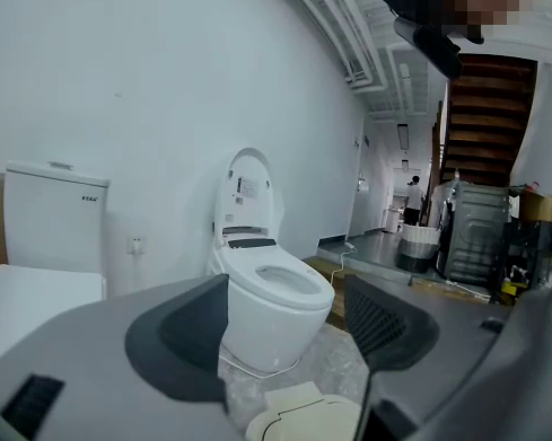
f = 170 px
Which lies at a shorter distance from the camera: the point at [141, 99] or the point at [248, 114]?
Answer:
point at [141, 99]
how far behind the point at [261, 75], depth-wise, is the point at [360, 157], in centimeters? Number only.
Answer:
158.1
Which is more close to camera, the point at [298, 179] or the point at [246, 157]?
Answer:
point at [246, 157]
What's the depth to the point at [130, 196], in centimeters? Number only.
Answer:
59.6
The point at [130, 196] from the point at [261, 75], distance, in centimeters? Number only.
Answer:
103.5
how far away is the point at [360, 157] from the point at [298, 179]
Report lengths in centimeters. Number only.
Answer:
173.3
